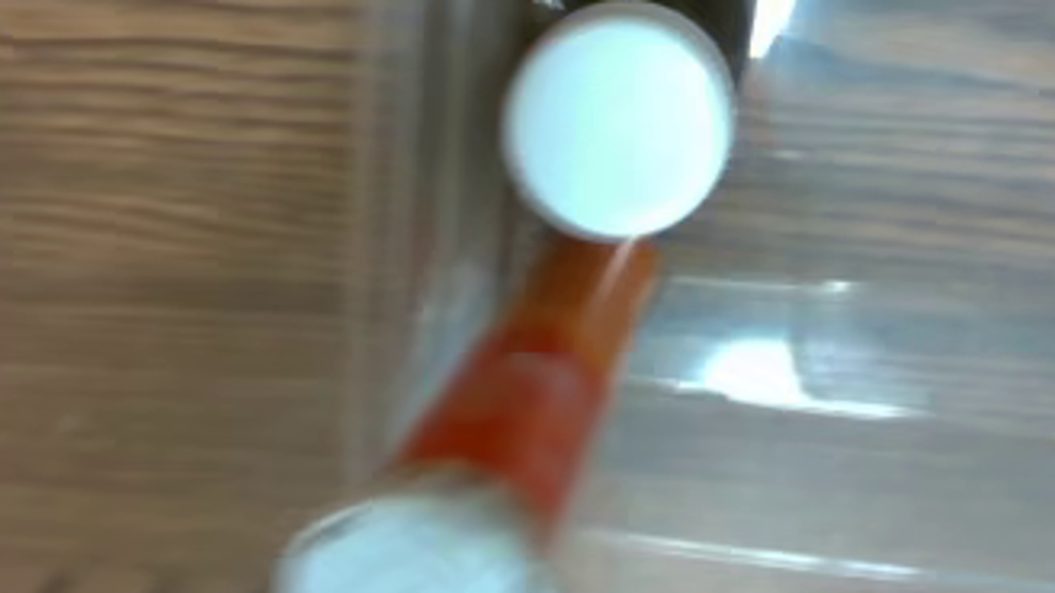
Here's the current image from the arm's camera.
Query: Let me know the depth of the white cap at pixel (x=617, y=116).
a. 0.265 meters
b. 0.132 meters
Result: b.
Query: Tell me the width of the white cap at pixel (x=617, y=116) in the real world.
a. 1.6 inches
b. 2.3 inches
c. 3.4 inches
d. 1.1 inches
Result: d.
